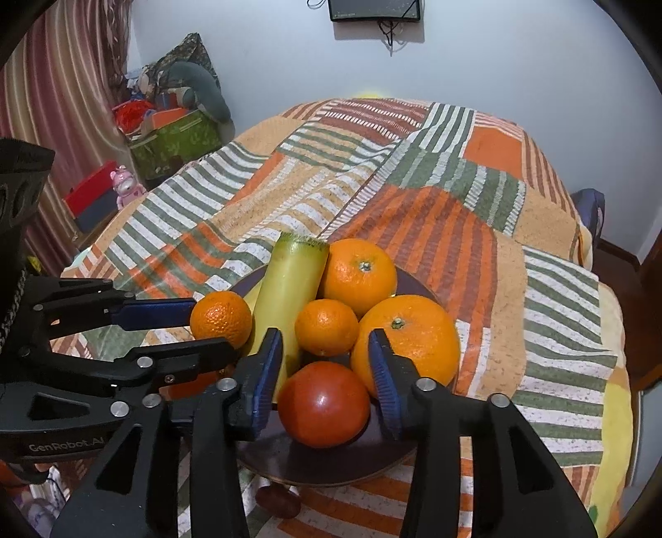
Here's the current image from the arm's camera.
**Question:** How far off is point 347,147 from whoever took this picture? Measure in millimetres. Digits only.
**Answer:** 390

**Question:** Find the distance between point 280,355 and point 228,70. Measure in millimetres. Digits only.
**Answer:** 1639

**Question:** Determine whether point 310,458 is positioned farther from the camera than point 397,253. Return a boolean.
**Answer:** false

